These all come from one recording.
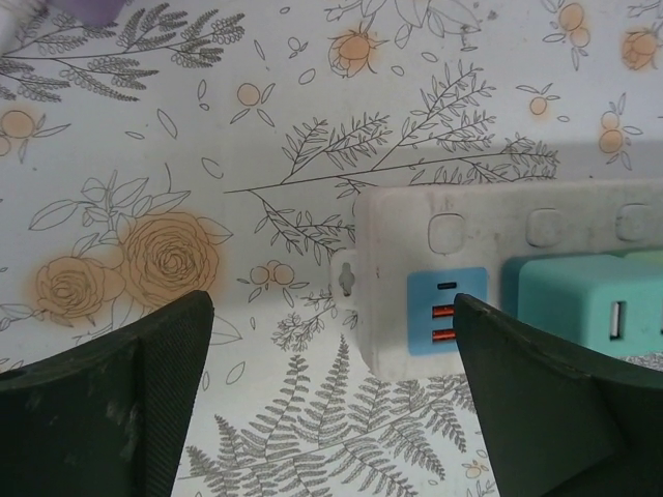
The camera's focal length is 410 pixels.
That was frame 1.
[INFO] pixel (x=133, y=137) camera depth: 16.4 cm
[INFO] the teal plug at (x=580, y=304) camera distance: 12.2 cm
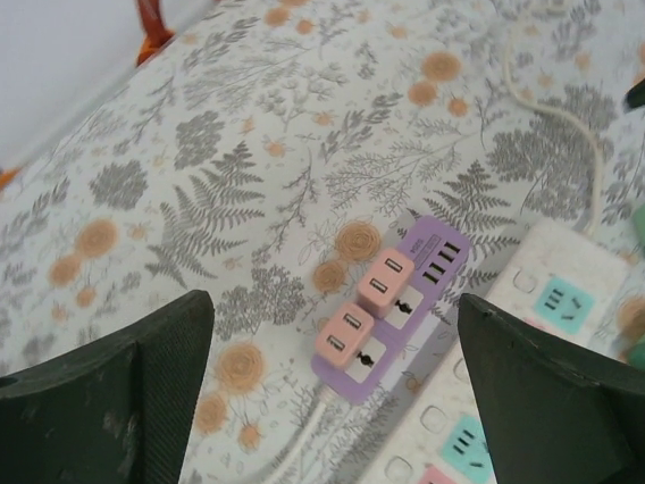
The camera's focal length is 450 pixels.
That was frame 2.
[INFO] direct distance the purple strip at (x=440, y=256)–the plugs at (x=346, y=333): 11.2 cm
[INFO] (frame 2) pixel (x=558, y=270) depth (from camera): 33.8 cm
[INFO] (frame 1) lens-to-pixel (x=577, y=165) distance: 19.5 cm
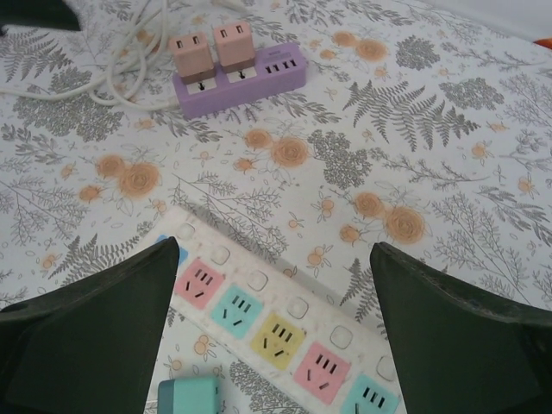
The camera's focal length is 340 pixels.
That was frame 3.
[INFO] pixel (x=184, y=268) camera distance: 30.5 cm
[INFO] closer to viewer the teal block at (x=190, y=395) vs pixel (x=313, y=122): the teal block at (x=190, y=395)
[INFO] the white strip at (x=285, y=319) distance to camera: 28.3 cm
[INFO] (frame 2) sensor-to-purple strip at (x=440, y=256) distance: 35.6 cm
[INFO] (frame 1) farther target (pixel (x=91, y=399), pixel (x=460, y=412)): pixel (x=460, y=412)
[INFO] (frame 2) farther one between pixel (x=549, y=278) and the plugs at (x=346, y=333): pixel (x=549, y=278)
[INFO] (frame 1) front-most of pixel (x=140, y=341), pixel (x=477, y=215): pixel (x=140, y=341)
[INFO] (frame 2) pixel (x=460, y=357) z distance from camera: 32.3 cm
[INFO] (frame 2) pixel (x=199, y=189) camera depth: 44.1 cm
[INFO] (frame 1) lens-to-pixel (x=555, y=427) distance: 8.0 cm
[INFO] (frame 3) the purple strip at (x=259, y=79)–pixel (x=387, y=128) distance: 16.2 cm
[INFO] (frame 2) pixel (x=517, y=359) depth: 9.9 cm
